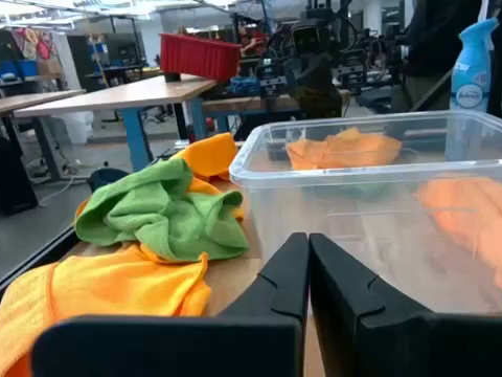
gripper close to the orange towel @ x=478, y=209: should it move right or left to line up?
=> Right.
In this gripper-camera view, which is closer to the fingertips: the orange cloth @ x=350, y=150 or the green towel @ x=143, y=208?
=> The orange cloth.
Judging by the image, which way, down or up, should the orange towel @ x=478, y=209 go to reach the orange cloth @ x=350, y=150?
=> Up.
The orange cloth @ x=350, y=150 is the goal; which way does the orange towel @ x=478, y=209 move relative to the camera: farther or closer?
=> Farther.
